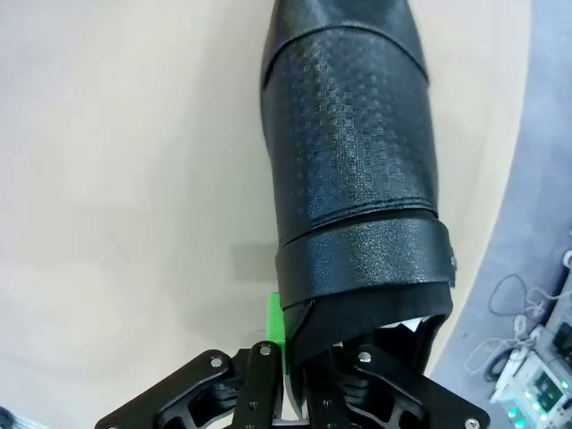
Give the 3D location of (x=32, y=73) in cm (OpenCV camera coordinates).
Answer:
(-16.5, -9.6, 14.8)

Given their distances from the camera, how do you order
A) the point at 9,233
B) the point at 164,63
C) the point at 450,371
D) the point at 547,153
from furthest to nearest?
1. the point at 450,371
2. the point at 547,153
3. the point at 9,233
4. the point at 164,63

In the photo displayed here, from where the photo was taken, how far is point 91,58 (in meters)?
0.151

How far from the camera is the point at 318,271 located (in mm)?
96

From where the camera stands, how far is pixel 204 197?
0.186m

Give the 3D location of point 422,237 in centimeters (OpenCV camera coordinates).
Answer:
(4.1, 0.5, 9.1)

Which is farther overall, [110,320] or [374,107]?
[110,320]

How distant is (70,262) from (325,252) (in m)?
0.196

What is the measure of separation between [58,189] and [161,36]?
0.118m

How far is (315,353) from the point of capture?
0.093m

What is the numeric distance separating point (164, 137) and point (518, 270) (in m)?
1.676

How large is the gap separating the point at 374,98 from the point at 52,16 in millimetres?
202

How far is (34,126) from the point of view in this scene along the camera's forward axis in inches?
6.33

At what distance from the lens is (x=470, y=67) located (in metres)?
0.164

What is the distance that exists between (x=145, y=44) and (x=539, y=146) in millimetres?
1533

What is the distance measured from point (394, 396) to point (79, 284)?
222mm

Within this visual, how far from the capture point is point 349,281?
0.297 ft

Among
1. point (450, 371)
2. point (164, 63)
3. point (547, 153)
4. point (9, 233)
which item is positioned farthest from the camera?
point (450, 371)

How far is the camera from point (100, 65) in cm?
15.3

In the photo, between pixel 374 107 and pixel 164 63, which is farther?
pixel 164 63

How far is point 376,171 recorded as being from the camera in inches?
3.87

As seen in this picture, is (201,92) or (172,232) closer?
(201,92)

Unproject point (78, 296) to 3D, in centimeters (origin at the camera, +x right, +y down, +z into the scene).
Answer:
(-15.8, 5.7, 20.7)
